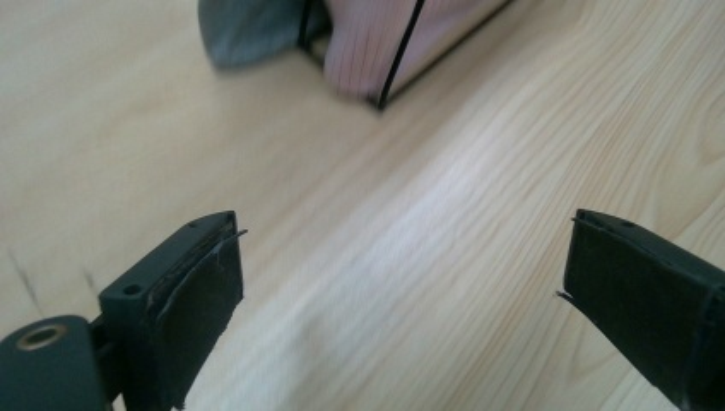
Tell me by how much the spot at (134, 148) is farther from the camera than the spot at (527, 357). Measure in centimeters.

4.4

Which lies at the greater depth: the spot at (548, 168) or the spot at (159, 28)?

spot at (159, 28)

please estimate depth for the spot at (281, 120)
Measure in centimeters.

19.3

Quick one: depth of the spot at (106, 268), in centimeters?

16.1

